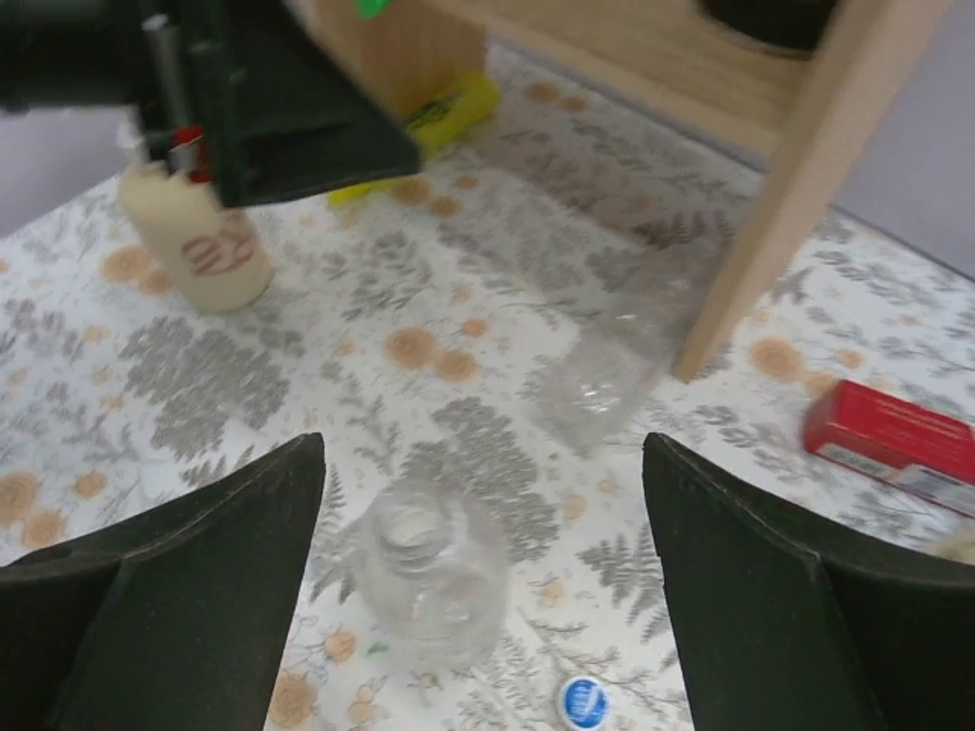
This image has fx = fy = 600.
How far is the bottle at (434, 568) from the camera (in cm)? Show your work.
Actual size ≈ 11.6 cm
Endpoints: (369, 508), (500, 628)
Size in the image = sqrt((500 - 369)^2 + (628 - 508)^2) = 178 px
Depth = focal length * actual size / size in the image = 600 * 11.6 / 178 = 39.1 cm
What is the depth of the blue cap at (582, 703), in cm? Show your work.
Actual size ≈ 2.7 cm
Endpoints: (558, 703), (607, 703)
Size in the image = 607 - 558 = 49 px
Depth = focal length * actual size / size in the image = 600 * 2.7 / 49 = 33.1 cm
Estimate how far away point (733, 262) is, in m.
0.348
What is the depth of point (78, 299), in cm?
51.5
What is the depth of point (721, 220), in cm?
54.6
